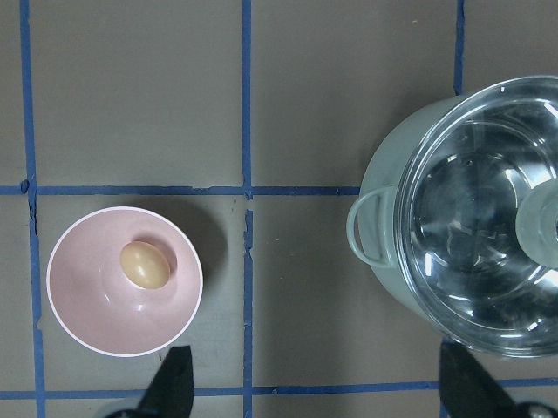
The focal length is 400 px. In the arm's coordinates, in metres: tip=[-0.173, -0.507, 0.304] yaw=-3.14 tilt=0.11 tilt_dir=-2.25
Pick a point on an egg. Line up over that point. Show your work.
Egg: pixel (144, 265)
Spot straight below the gripper: (276, 252)
Gap right in the image: about -0.141 m
Gap up in the image: about -0.005 m
Image right, in the arm's axes = (cos(yaw), sin(yaw)) = (cos(-3.14), sin(-3.14)) = (-1.000, -0.002)
Image up, in the arm's axes = (-sin(yaw), cos(yaw)) = (0.002, -1.000)
Move = gap right * image right + gap up * image up = -0.141 * (-1.000, -0.002) + (-0.005) * (0.002, -1.000) = (0.141, 0.005) m
New position = tip + move = (-0.173, -0.507) + (0.141, 0.005) = (-0.032, -0.502) m
Distance to move = sqrt(0.141^2 + 0.005^2) = 0.141 m
Lined up before moving (within 0.02 m)? 0.141 >= 0.02, so no
